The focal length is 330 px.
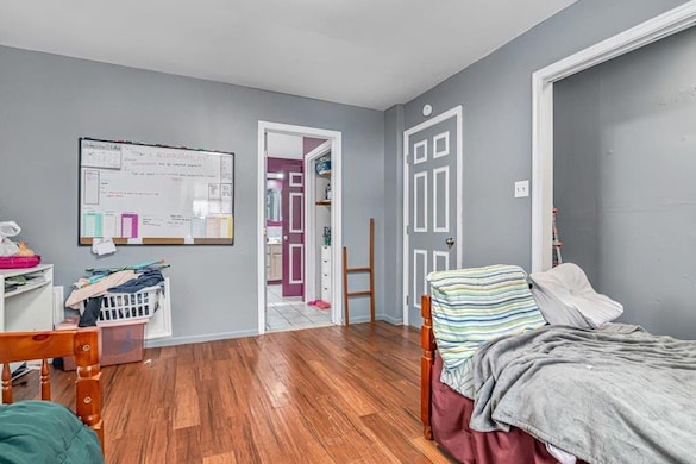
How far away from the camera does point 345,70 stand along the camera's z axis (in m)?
2.96

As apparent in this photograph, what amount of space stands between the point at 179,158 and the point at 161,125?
0.32 metres

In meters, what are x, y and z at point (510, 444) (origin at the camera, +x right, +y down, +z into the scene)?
(0.59, 0.76, 1.18)

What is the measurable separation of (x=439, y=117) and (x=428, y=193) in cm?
73

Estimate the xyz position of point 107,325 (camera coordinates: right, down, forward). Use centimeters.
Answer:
(-182, 71, 257)

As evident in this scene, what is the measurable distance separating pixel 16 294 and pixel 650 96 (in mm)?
4477

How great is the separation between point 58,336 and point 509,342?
155 cm

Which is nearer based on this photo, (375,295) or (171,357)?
(171,357)

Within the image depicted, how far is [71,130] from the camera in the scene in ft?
9.11

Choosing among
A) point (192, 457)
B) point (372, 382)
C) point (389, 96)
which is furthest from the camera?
point (389, 96)

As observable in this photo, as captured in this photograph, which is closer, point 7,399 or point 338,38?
point 7,399

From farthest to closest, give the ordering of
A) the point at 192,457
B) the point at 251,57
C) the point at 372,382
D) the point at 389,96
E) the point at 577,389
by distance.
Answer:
the point at 389,96 → the point at 251,57 → the point at 372,382 → the point at 192,457 → the point at 577,389

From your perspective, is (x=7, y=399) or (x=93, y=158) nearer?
(x=7, y=399)

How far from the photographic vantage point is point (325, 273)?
15.3ft

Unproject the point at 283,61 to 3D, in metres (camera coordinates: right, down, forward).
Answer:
(-0.53, -1.43, 2.80)

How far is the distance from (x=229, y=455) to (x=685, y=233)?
10.1 ft

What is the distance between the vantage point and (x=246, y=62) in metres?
2.83

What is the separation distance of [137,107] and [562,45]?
10.9 feet

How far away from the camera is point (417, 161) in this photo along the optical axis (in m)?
3.53

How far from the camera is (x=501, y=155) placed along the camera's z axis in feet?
8.26

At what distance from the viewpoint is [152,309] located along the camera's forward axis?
272cm

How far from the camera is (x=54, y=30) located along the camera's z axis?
242cm

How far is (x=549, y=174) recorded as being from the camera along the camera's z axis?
222cm
